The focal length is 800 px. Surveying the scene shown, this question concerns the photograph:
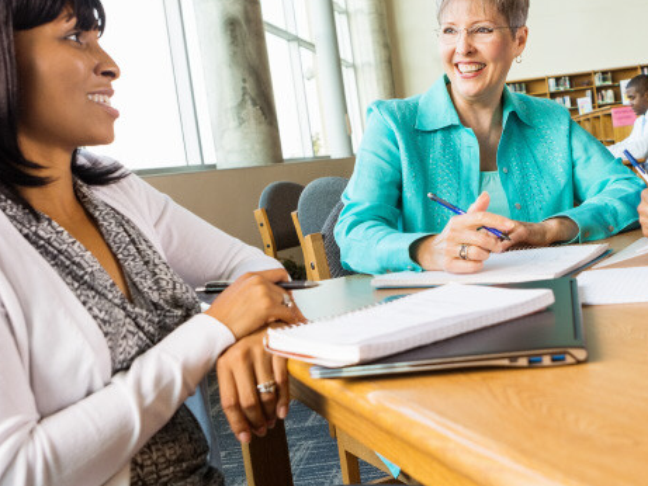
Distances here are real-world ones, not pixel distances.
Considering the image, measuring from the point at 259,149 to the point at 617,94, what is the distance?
27.0 ft

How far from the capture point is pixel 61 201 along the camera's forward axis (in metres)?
1.23

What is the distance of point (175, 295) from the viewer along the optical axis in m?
1.23

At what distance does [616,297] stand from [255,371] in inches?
18.2

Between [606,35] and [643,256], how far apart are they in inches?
485

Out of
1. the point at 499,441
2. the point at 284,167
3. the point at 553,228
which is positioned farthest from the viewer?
the point at 284,167

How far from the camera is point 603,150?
78.2 inches

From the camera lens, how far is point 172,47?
6807 millimetres

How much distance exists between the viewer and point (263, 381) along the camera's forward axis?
1.00 metres

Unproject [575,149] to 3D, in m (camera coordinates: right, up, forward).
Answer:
(0.63, 0.24, 1.97)

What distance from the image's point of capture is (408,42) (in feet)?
44.1

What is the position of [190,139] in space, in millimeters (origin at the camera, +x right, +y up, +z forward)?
(-1108, 868, 6874)

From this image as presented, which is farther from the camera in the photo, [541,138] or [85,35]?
[541,138]

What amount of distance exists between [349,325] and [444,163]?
3.65 ft

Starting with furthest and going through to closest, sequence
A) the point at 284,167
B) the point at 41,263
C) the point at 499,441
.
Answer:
the point at 284,167
the point at 41,263
the point at 499,441

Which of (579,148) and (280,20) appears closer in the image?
(579,148)

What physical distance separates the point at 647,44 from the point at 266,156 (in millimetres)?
8408

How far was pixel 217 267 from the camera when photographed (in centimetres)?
153

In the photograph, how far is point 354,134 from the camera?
11689 mm

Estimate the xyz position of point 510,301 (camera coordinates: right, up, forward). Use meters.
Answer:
(0.20, -0.06, 0.86)

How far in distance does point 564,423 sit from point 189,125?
21.6ft

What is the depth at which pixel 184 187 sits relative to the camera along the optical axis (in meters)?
5.18

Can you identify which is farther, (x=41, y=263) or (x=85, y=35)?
(x=85, y=35)
